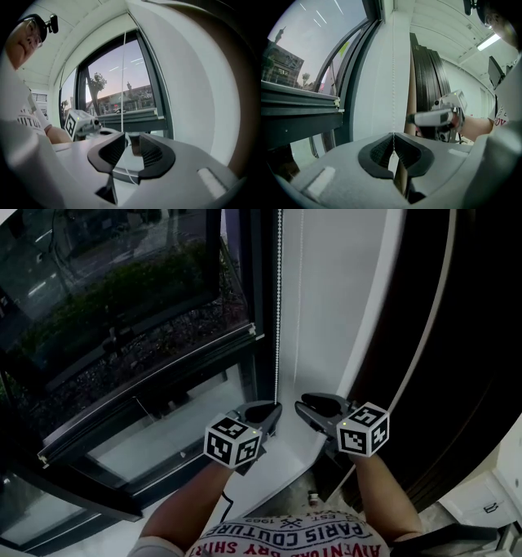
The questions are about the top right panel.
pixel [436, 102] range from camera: 17.5 cm
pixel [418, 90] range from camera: 31.9 cm
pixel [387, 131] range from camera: 26.1 cm
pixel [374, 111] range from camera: 26.7 cm
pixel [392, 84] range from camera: 27.4 cm
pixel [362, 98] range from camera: 27.4 cm
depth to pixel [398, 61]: 28.1 cm
